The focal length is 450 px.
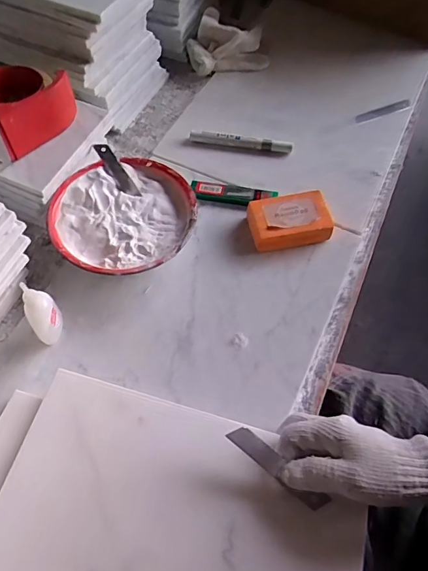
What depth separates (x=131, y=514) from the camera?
1.223 ft

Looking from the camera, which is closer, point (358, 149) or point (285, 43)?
point (358, 149)

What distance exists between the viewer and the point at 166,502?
381 millimetres

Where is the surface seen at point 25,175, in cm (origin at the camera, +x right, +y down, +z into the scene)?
(-21.7, -12.7, 51.0)

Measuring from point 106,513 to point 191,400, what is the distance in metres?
0.133

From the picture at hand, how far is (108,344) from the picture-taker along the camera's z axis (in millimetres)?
482

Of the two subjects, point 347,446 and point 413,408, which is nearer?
point 347,446

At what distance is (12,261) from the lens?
46.0cm

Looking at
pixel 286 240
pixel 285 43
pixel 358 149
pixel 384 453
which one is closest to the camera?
pixel 384 453

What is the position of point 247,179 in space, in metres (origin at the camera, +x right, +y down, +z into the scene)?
(0.045, -0.143, 0.606)

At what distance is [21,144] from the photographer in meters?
0.511

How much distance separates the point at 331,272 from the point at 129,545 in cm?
35.8

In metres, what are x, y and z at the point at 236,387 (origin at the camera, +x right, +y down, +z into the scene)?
(0.023, 0.106, 0.471)

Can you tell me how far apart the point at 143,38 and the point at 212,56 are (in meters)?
0.116

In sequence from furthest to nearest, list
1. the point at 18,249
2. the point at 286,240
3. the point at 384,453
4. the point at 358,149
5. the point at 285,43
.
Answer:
the point at 285,43 > the point at 358,149 > the point at 286,240 > the point at 18,249 > the point at 384,453

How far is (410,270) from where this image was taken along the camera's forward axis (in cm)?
146.9

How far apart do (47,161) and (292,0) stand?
0.572 m

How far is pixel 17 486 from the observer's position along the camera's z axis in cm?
37.7

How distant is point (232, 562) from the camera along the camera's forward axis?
364 millimetres

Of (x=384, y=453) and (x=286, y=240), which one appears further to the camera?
(x=286, y=240)

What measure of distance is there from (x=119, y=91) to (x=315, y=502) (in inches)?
22.07

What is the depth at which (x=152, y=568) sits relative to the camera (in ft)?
1.173

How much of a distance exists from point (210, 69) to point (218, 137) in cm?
15.1
